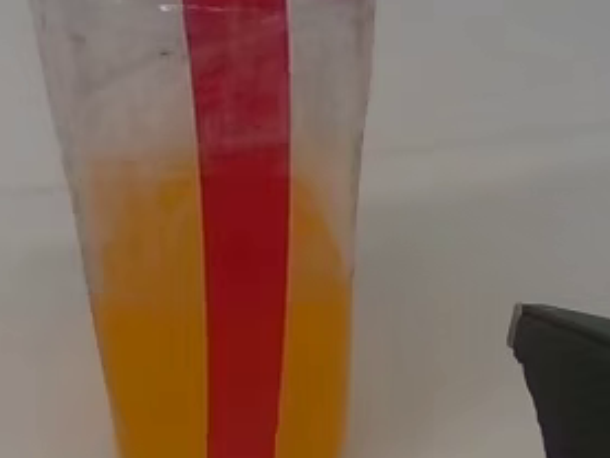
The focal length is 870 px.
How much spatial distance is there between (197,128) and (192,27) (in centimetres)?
1.3

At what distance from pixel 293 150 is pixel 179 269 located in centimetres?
2.4

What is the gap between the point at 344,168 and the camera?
0.129m

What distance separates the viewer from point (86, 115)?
11.4 centimetres

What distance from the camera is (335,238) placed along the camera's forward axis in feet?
0.434

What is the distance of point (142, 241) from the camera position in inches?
4.83

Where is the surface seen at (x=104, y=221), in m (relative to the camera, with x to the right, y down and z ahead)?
(-0.029, -0.001, 0.123)

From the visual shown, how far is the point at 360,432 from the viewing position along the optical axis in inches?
7.02

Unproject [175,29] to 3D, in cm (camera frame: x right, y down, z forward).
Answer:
(-1.6, -2.5, 10.8)

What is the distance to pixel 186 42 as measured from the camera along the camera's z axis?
0.109 m

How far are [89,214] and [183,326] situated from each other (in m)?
0.022

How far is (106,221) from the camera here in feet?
0.401

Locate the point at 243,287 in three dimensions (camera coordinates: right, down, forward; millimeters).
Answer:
(-9, 9, 129)

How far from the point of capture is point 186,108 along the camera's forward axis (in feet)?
0.371

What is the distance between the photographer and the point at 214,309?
13.0 cm
